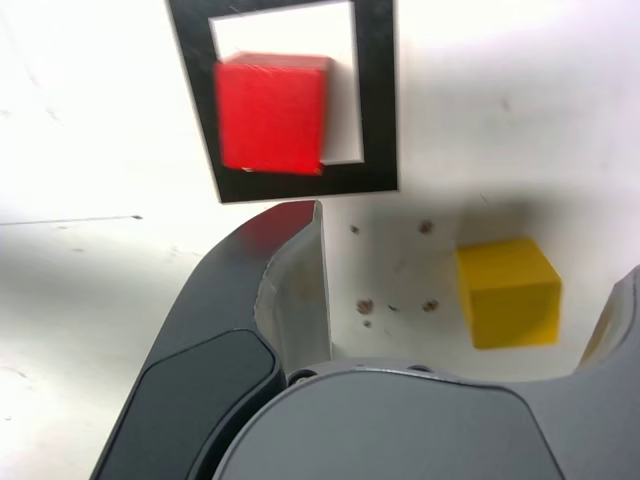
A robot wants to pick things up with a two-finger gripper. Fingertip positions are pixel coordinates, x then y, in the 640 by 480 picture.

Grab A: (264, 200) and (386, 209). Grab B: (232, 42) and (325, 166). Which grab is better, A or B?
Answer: B

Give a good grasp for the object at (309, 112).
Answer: [[216, 103], [352, 108]]

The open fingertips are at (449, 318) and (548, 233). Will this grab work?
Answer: Yes

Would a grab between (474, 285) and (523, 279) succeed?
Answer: No

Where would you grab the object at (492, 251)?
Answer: [[438, 289], [561, 274]]

